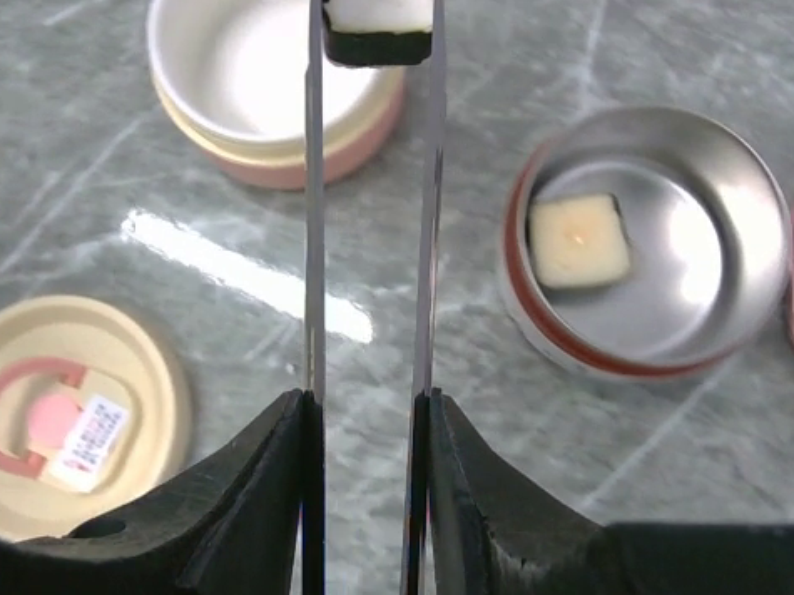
Prompt: The steel bowl seen at (701, 204): how wide, in cm? Leave out the unit.
Response: 11.4

Prompt: How far does the steel bowl seen at (701, 204) lie from the point of view of this shot, in cm? Leave out the unit.
Response: 30.9

